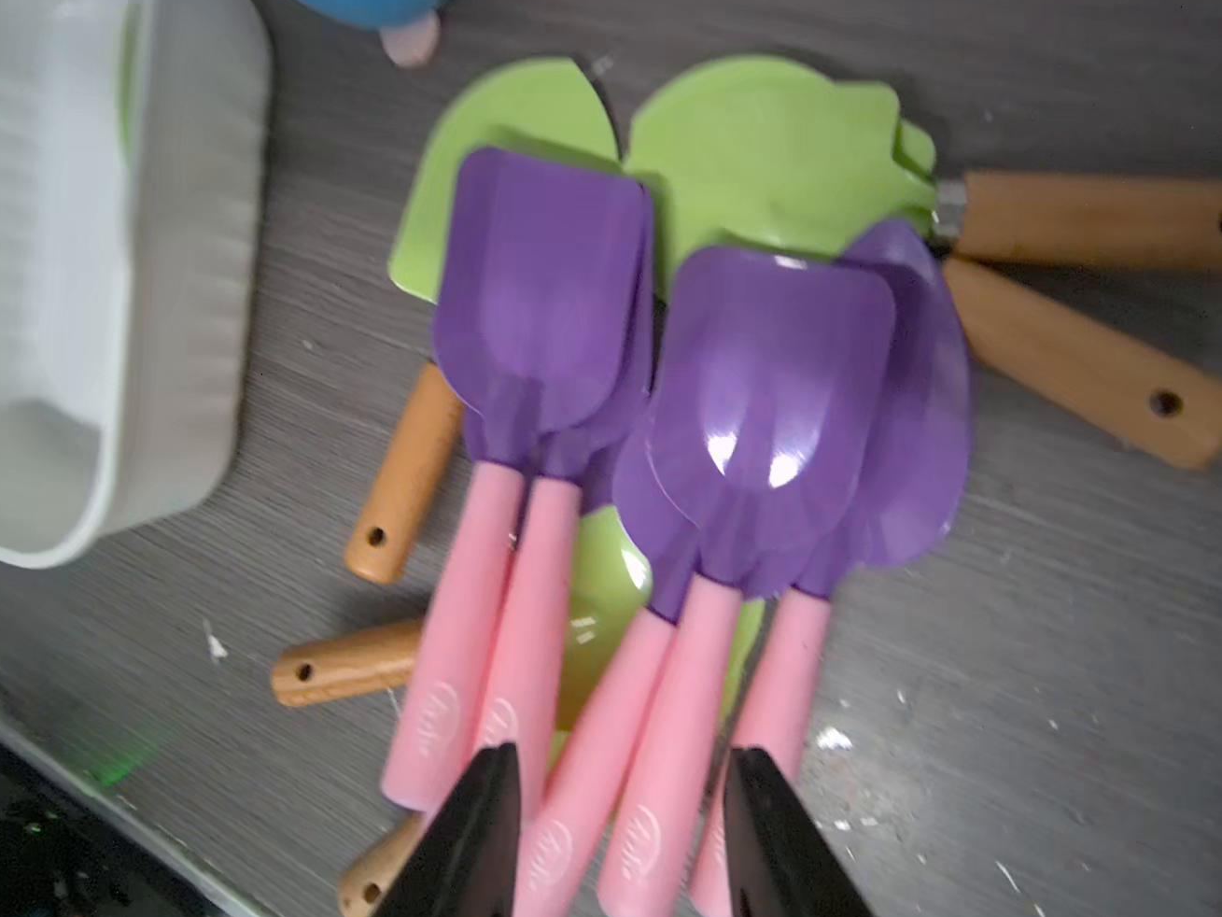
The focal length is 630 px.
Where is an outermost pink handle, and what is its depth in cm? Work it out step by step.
Location: (432, 743)
Opposite edges: (424, 629), (490, 646)
Size in pixels = √((490 − 424)² + (646 − 629)²) = 68 px
Actual size ≈ 2.2 cm
Distance from the camera = focal length × actual size / size in pixels = 630 × 2.2 / 68 = 20.4 cm
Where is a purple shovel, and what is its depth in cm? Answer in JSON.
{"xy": [918, 451], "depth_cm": 18.7}
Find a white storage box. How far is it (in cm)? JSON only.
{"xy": [52, 128], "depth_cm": 31.0}
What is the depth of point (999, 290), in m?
0.181
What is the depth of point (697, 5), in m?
0.224
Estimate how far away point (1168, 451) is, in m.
0.160
